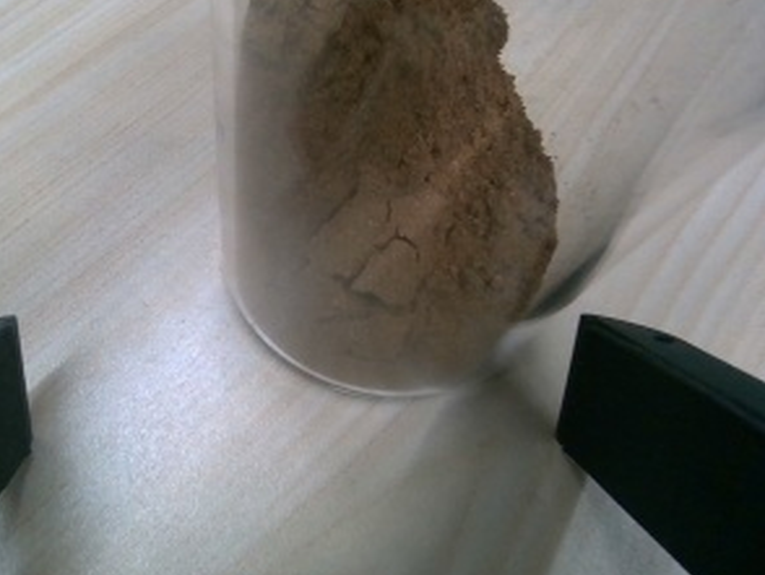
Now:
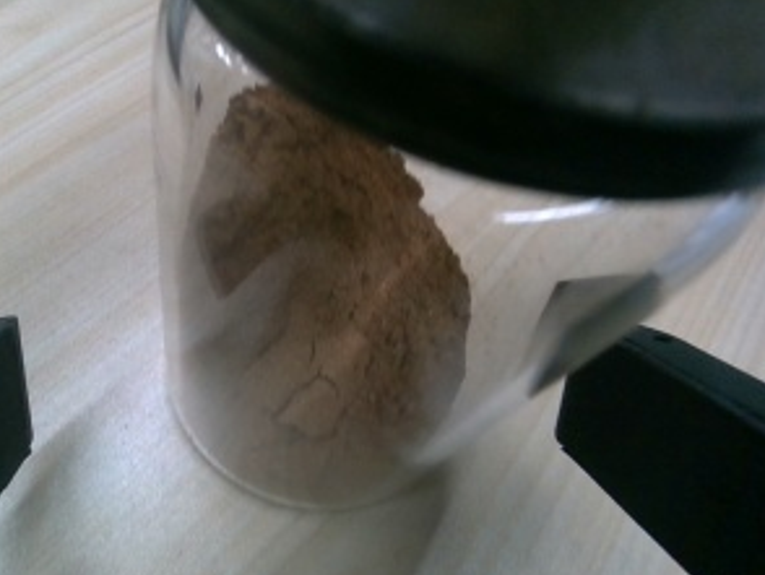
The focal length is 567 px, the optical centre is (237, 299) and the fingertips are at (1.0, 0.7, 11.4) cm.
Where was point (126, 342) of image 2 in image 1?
[178, 237]
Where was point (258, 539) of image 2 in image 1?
[329, 430]
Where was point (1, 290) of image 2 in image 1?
[46, 190]
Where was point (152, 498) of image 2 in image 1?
[213, 390]
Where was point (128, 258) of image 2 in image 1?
[176, 154]
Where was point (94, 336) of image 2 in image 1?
[145, 232]
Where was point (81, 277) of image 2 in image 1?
[128, 174]
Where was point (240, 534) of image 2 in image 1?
[309, 426]
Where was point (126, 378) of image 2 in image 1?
[180, 273]
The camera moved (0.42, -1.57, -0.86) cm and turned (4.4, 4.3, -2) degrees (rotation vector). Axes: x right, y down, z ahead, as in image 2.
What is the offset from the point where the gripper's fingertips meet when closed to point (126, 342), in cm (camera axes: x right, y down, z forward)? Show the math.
Same point in image 1: (178, 237)
Lens distortion: small
With the camera's turn undone = (178, 237) rotated by (-4.4, -4.3, 2) degrees = (136, 278)
Disparity in y = 278 - 342 = -64 px
Pixels from centre = 278 - 299 = -21 px
Depth = (focal length × move down - pixels from centre × move ahead) / disparity = (567 × (-1.57) - (-21) × (-0.86)) / (-64) = (-890.19 - 18.06) / (-64) = -908.25 / (-64) = 14.2 cm
Right of the camera = (x - centre x) × depth / focal length = (126 - 237) × 14.2 / 567 = -2.8 cm
Down from the camera = (y - centre y) × depth / focal length = (342 - 299) × 14.2 / 567 = 1.1 cm
From the fingertips = (right, down, depth) - fingertips = (-2.8, 1.1, 14.2) - (1.0, 0.7, 11.4) = (-3.8, 0.4, 2.8) cm
Would closing now pinch that exact spot? no
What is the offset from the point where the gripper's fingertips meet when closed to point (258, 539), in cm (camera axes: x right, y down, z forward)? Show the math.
Same point in image 1: (329, 430)
Lens distortion: small
With the camera's turn undone = (329, 430) rotated by (-4.4, -4.3, 2) degrees = (282, 478)
Disparity in y = 478 - 539 = -61 px
Pixels from centre = 478 - 299 = 179 px
Depth = (focal length × move down - pixels from centre × move ahead) / disparity = (567 × (-1.57) - 179 × (-0.86)) / (-61) = (-890.19 - (-153.94)) / (-61) = -736.25 / (-61) = 12.1 cm
Right of the camera = (x - centre x) × depth / focal length = (258 - 237) × 12.1 / 567 = 0.4 cm
Down from the camera = (y - centre y) × depth / focal length = (539 - 299) × 12.1 / 567 = 5.1 cm
From the fingertips = (right, down, depth) - fingertips = (0.4, 5.1, 12.1) - (1.0, 0.7, 11.4) = (-0.6, 4.4, 0.7) cm
Would closing now pinch that exact spot? no
